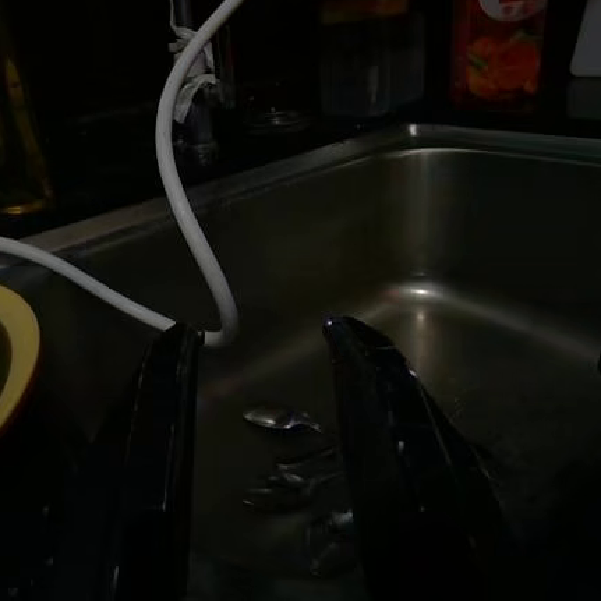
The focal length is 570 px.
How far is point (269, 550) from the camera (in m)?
0.416
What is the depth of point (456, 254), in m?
0.637
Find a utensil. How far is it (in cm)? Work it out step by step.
Pixel: (268, 416)
Opposite edges: (243, 415), (314, 419)
Size in the image = sqrt((314 - 243)^2 + (419 - 415)^2) = 71 px
True size ≈ 6.8 cm
Distance = focal length * true size / size in the image = 570 * 6.8 / 71 = 54.6 cm
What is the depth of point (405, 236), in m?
0.652
